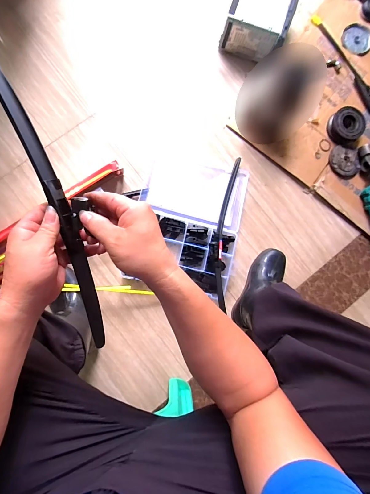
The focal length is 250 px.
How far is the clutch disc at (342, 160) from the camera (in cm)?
76.9
